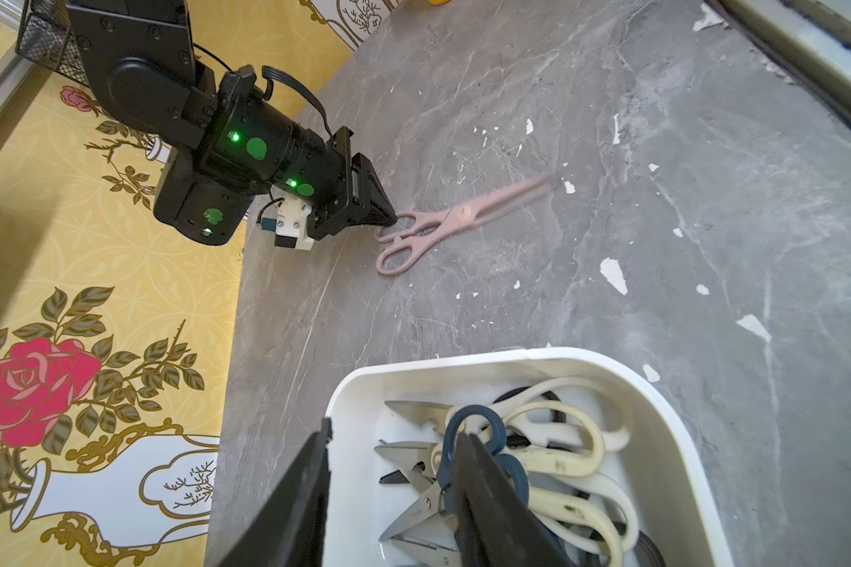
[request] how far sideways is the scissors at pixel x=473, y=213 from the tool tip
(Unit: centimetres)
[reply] 8.6 centimetres to the right
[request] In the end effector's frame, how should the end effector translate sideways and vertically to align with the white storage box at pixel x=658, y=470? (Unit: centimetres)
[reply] 14.9 centimetres to the right, then 8.7 centimetres down
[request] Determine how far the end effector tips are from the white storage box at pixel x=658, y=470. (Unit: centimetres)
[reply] about 17.9 centimetres
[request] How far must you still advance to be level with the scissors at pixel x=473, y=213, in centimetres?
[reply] about 24.9 centimetres
